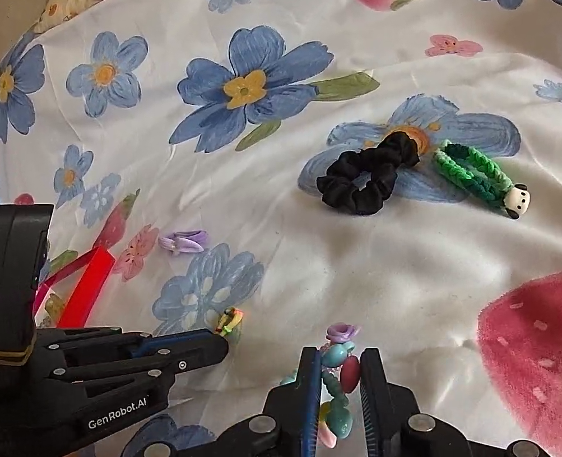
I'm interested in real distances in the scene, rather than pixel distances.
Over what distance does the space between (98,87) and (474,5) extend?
25.76 inches

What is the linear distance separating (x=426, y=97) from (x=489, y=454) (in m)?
0.338

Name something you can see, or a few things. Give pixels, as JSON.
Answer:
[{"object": "colourful beaded bracelet", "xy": [338, 378]}]

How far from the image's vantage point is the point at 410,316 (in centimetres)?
16.3

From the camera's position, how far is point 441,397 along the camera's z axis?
119 mm

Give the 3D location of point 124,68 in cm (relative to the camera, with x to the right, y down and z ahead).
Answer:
(-29.7, -29.9, 54.4)

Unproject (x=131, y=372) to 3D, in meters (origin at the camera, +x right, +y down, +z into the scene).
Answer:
(-0.079, 0.069, 0.153)

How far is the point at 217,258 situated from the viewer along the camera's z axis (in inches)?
11.08

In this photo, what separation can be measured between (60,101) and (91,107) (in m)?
0.082

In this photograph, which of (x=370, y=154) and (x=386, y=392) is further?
(x=370, y=154)

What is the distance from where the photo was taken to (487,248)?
0.168 metres

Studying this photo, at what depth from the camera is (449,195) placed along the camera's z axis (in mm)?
206

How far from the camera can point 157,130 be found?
22.72 inches

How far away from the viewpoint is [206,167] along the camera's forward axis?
40.0 cm

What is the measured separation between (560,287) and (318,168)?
21.1 cm

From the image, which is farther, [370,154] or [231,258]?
[231,258]

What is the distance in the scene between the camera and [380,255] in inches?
7.82

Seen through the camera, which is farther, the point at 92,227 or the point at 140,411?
the point at 92,227
